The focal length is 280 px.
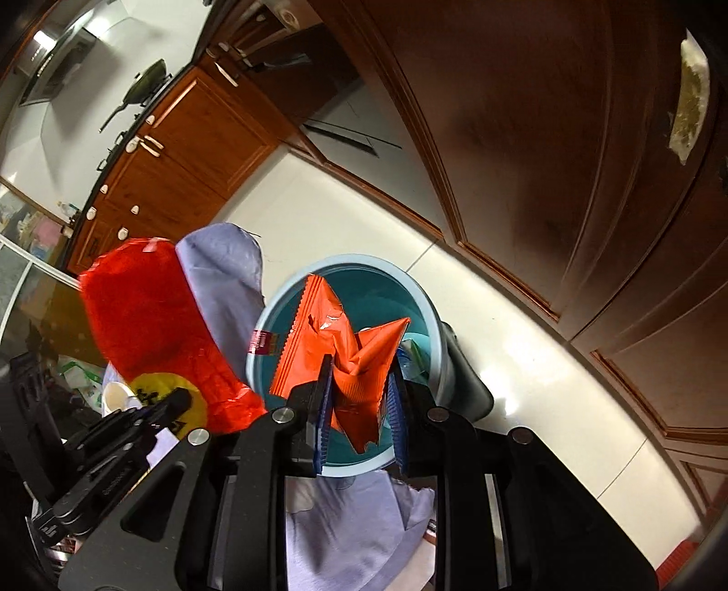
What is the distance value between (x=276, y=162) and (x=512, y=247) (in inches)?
52.72

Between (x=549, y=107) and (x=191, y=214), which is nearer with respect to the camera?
(x=549, y=107)

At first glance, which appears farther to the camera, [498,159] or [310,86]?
[310,86]

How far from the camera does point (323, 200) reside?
41.68 inches

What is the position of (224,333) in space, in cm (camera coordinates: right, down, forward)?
(-17.3, 5.2, 32.6)

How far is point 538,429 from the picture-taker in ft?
1.549

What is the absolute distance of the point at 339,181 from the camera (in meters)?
1.054

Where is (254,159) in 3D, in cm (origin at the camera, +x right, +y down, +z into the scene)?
(-55.0, -69.6, 126.0)

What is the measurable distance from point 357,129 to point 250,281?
359mm

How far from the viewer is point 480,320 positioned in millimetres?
627

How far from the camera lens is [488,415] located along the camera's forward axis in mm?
541

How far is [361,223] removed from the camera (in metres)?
0.914

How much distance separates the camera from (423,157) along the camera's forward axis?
1.227 feet

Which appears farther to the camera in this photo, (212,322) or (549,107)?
(212,322)

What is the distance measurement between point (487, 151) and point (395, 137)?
18.1cm

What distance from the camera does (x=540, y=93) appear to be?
13.2 centimetres

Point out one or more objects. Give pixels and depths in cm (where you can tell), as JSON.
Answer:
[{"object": "bin", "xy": [410, 291], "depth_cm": 25.2}, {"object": "red bag", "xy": [150, 318]}, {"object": "crumpled orange wrapper", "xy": [337, 341], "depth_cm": 12.9}]

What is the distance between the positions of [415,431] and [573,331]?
488 millimetres
